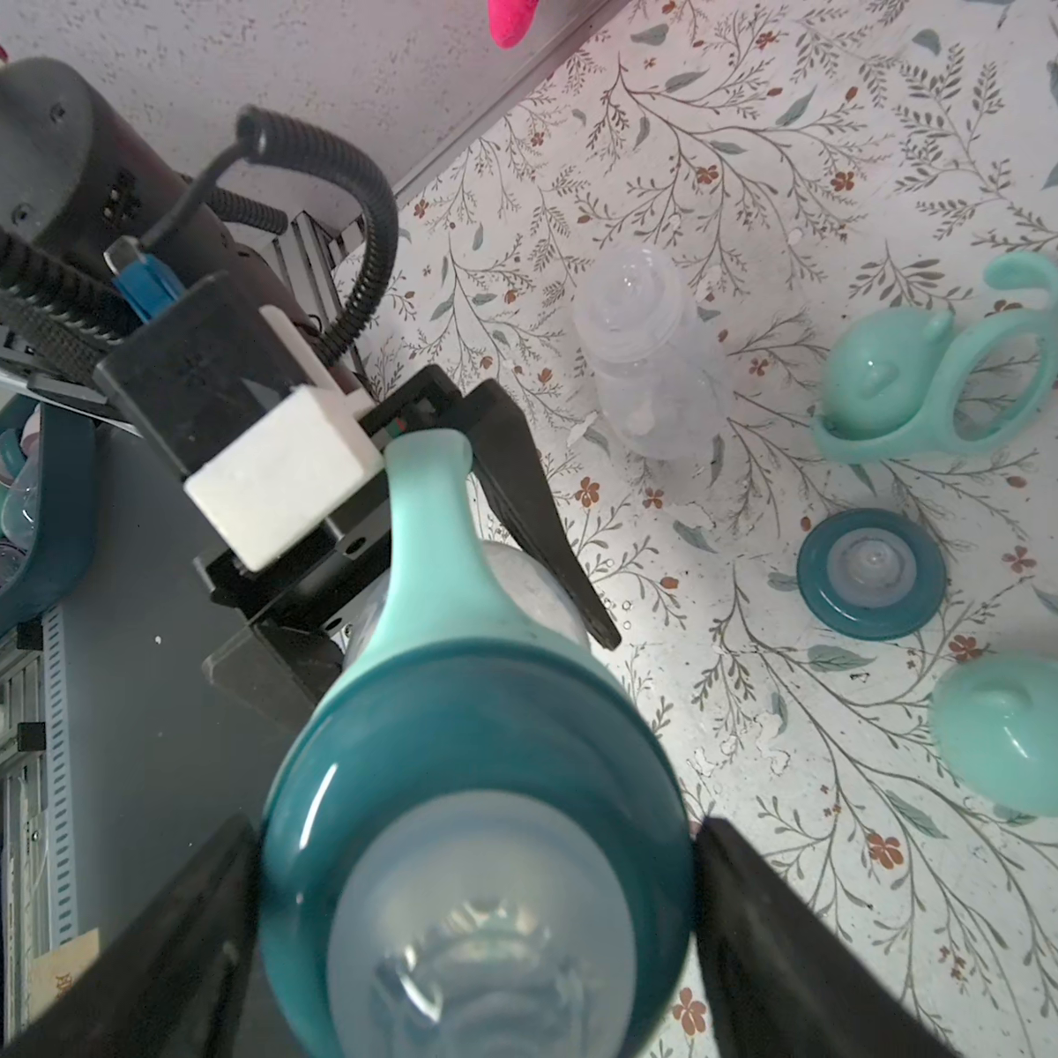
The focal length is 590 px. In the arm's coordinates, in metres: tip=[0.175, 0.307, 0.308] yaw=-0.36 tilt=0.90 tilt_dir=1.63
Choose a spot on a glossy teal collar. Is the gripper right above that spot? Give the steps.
Glossy teal collar: pixel (460, 725)
Spot straight below the gripper: (480, 856)
Gap right in the image ≈ 0.008 m (measured parallel to the ground, though from here the point appears left of the landing spot)
Gap up in the image ≈ 0.018 m
Image right, in the arm's axes = (cos(yaw), sin(yaw)) = (cos(-0.36), sin(-0.36)) = (0.936, -0.352)
Image up, in the arm's axes = (-sin(yaw), cos(yaw)) = (0.352, 0.936)
Move = gap right · image right + gap up · image up = 0.008 · (0.936, -0.352) + 0.018 · (0.352, 0.936) = (0.014, 0.014) m
New position = tip + move = (0.175, 0.307) + (0.014, 0.014) = (0.189, 0.321) m
Distance to move = √(0.014² + 0.014²) = 0.01980 m
Lined up (within 0.02 m)? 0.01980 < 0.02, so yes
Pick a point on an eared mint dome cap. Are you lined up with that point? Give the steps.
Eared mint dome cap: pixel (893, 375)
Spot straight below the gripper: (480, 856)
Gap right in the image ≈ 0.115 m
Gap up in the image ≈ 0.183 m
Image right, in the arm's axes = (cos(yaw), sin(yaw)) = (cos(-0.36), sin(-0.36)) = (0.936, -0.352)
Image up, in the arm's axes = (-sin(yaw), cos(yaw)) = (0.352, 0.936)
Move = gap right · image right + gap up · image up = 0.115 · (0.936, -0.352) + 0.183 · (0.352, 0.936) = (0.172, 0.131) m
New position = tip + move = (0.175, 0.307) + (0.172, 0.131) = (0.347, 0.438) m
Distance to move = √(0.172² + 0.131²) = 0.216 m
Lined up (within 0.02 m)? 0.216 ≥ 0.02, so no
